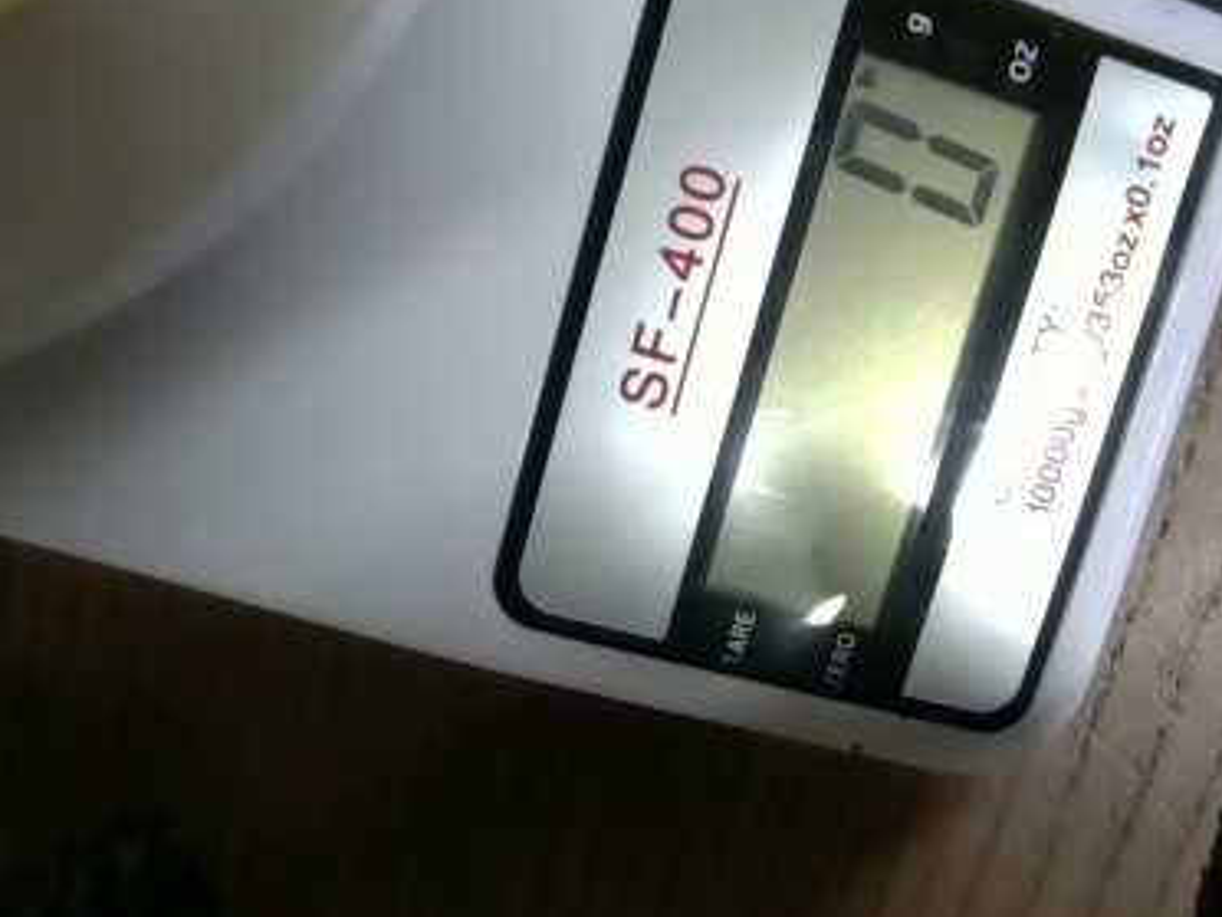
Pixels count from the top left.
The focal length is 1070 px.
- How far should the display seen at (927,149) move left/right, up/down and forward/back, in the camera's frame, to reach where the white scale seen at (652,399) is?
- Left 1.0 inches, then down 0.9 inches, then back 0.0 inches.
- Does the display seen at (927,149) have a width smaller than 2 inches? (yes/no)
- Yes.
